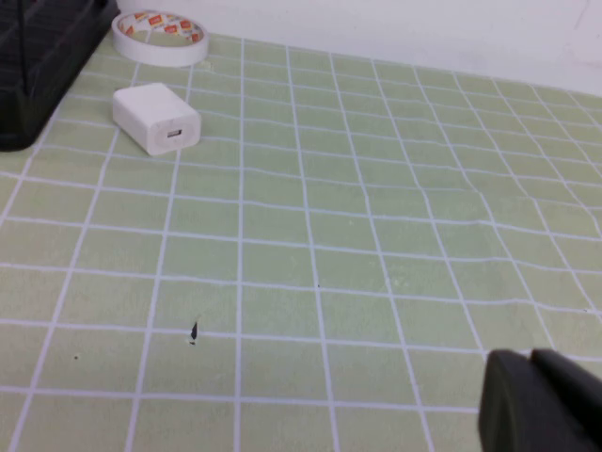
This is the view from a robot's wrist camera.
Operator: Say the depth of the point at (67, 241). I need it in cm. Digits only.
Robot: 34.6
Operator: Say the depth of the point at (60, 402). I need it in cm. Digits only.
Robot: 26.8
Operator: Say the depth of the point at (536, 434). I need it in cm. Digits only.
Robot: 8.5
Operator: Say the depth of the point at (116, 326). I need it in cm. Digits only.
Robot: 30.6
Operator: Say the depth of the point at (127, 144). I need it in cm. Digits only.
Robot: 43.6
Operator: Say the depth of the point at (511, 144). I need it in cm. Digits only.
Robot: 56.4
